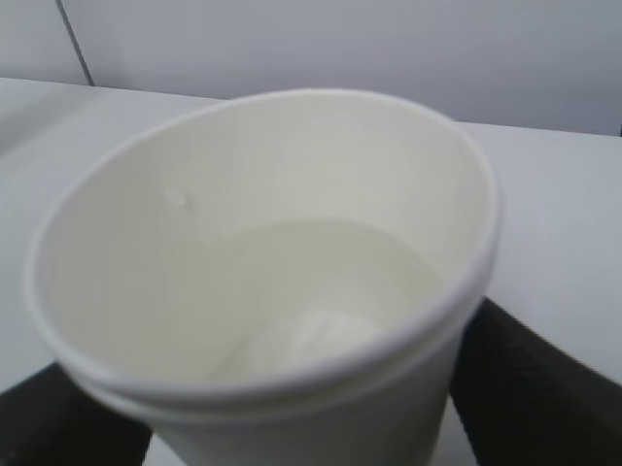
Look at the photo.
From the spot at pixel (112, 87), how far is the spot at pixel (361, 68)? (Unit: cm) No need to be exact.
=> It comes to 23 centimeters.
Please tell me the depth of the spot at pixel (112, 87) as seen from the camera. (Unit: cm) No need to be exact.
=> Around 42 centimeters.
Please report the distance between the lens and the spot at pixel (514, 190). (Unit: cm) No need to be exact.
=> Roughly 21 centimeters.
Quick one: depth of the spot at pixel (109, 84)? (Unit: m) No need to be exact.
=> Maybe 0.42 meters.
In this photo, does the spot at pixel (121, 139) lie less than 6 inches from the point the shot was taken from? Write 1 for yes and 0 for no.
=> 0
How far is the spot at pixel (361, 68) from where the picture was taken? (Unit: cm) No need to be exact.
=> That's 31 centimeters.
